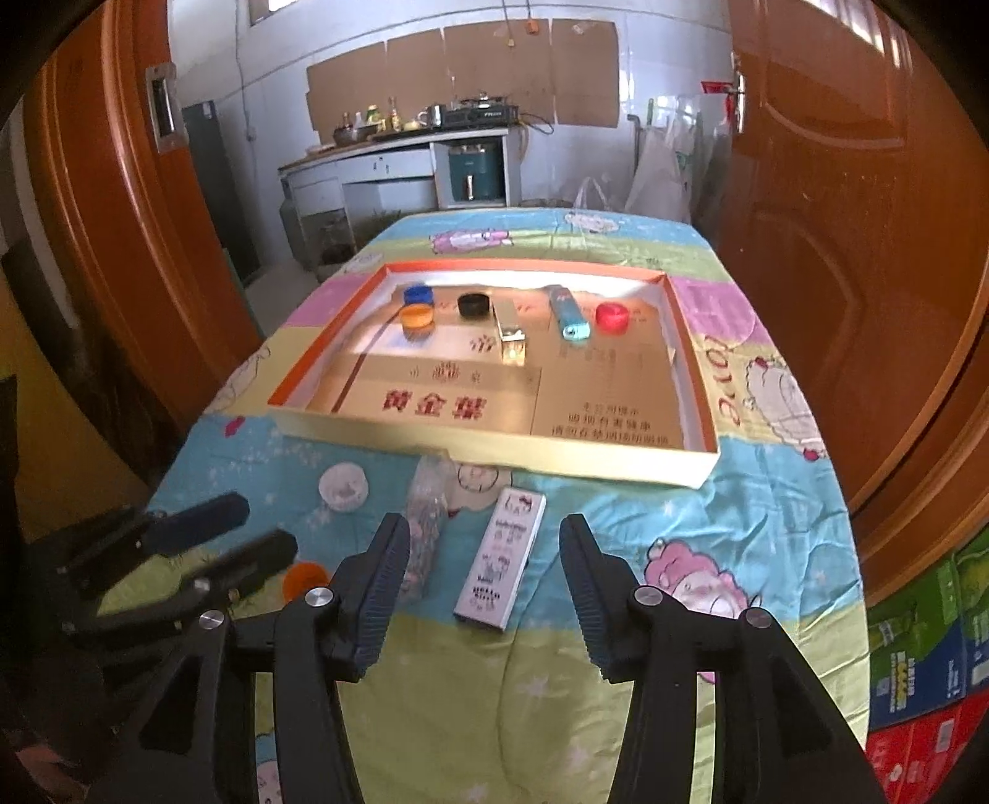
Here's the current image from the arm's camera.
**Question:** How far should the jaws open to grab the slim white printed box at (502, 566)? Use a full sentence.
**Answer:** Edge to edge, the slim white printed box at (502, 566) spans 2.5 cm.

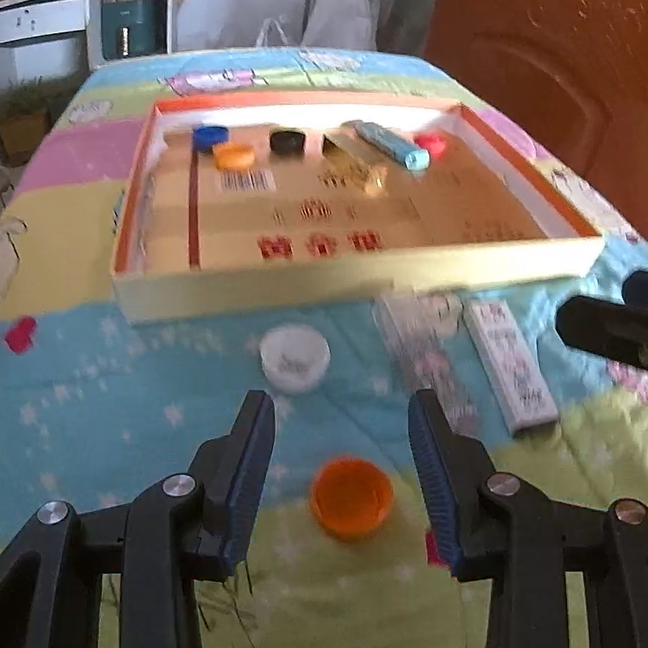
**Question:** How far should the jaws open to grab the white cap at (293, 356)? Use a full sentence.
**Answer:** Edge to edge, the white cap at (293, 356) spans 3.2 cm.

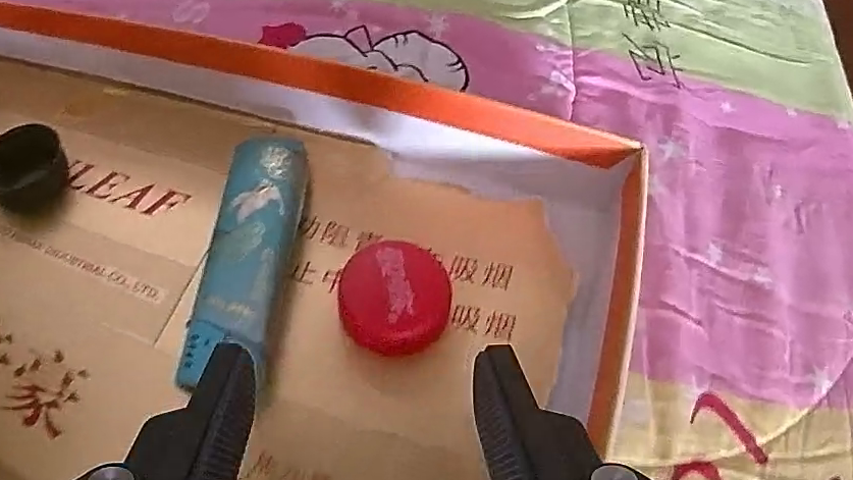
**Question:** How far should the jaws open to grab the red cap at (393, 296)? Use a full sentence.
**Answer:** Edge to edge, the red cap at (393, 296) spans 3.0 cm.

